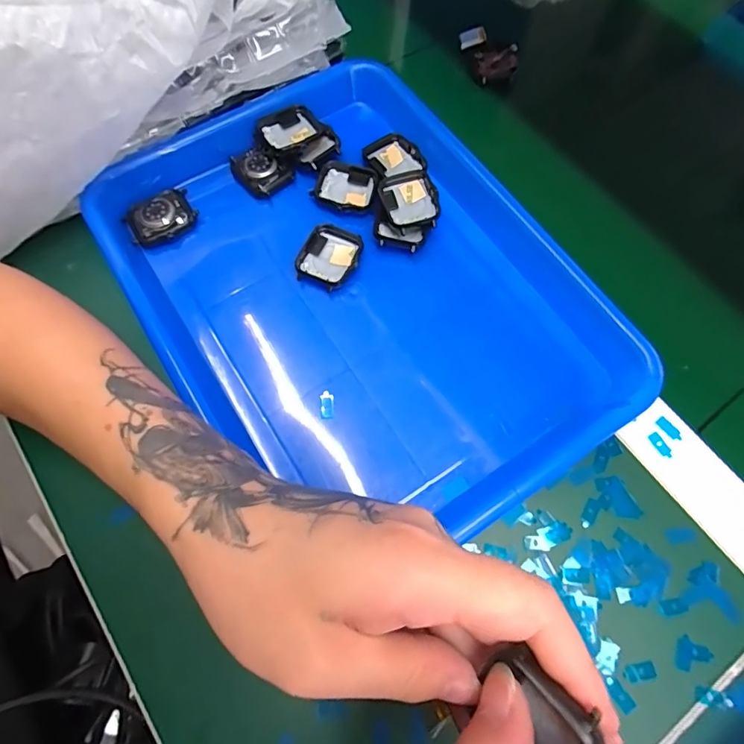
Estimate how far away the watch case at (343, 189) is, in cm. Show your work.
Edges: (317, 180), (374, 194)
Real size ≈ 4.3 cm
Apparent size = √((374 - 317)² + (194 - 180)²) = 59 px
Focal length ≈ 460 px
Distance from the camera = focal length · real size / apparent size = 460 · 4.3 / 59 = 33.5 cm
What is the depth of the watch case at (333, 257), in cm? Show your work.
Edges: (339, 228), (316, 282)
Real size ≈ 4.1 cm
Apparent size = √((339 - 316)² + (282 - 228)²) = 59 px
Distance from the camera = focal length · real size / apparent size = 460 · 4.1 / 59 = 32.0 cm
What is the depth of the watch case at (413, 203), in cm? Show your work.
Edges: (379, 200), (438, 200)
Real size ≈ 4.2 cm
Apparent size = 438 - 379 = 59 px
Distance from the camera = focal length · real size / apparent size = 460 · 4.2 / 59 = 32.7 cm
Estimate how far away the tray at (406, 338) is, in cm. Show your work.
Edges: (187, 134), (530, 496)
Real size ≈ 33.6 cm
Apparent size = √((530 - 187)² + (496 - 134)²) = 499 px
Distance from the camera = focal length · real size / apparent size = 460 · 33.6 / 499 = 31.0 cm
